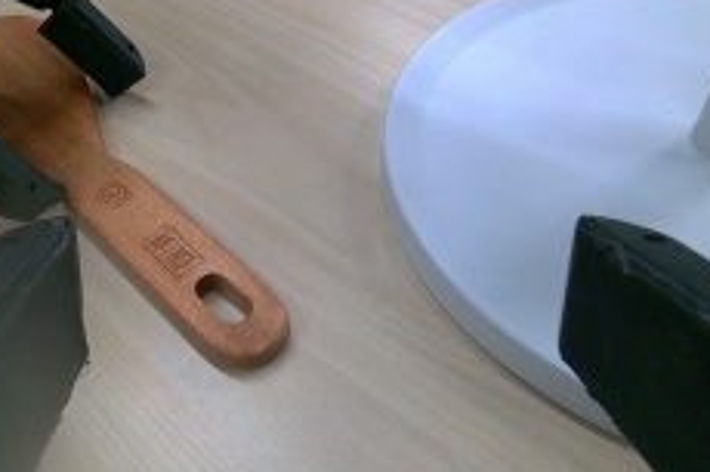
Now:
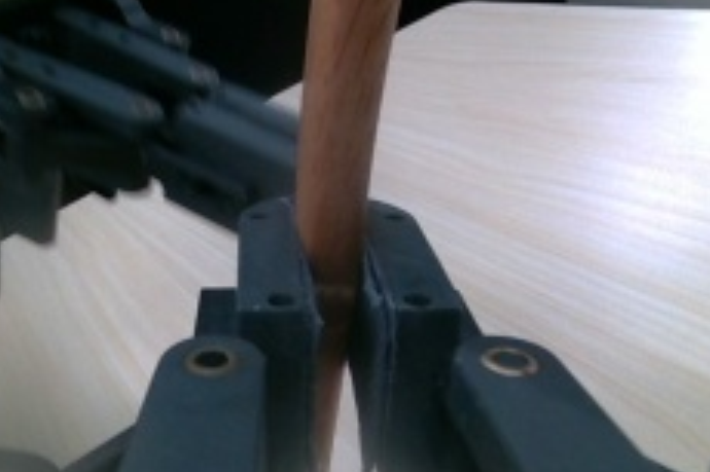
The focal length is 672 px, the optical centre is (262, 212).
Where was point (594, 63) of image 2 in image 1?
out of view
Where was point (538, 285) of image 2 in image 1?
[216, 13]
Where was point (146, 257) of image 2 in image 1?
out of view
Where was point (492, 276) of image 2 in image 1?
[178, 5]
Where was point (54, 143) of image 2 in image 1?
moved
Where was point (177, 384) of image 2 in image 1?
on the gripper
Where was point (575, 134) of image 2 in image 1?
out of view
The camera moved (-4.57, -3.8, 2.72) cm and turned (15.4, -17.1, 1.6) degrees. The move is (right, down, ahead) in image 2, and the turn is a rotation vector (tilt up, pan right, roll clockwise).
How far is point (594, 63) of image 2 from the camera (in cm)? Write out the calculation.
Same point in image 1: out of view, so can't triangulate
Depth by eye ~ 44.3 cm
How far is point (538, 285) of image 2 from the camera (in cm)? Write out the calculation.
Same point in image 1: (216, 13)
Lens distortion: small
Corrected for the turn = (216, 13) rotated by (-15.4, 17.1, -1.6) degrees = (415, 197)
Shift in x = 415 - 538 = -123 px
Pixels from centre = 415 - 262 = 153 px
Depth = (focal length * move right - pixels from centre * move ahead) / shift = (672 * (-4.57) - 153 * 2.72) / (-123) = (-3071.04 - 416.16) / (-123) = -3487.2 / (-123) = 28.4 cm
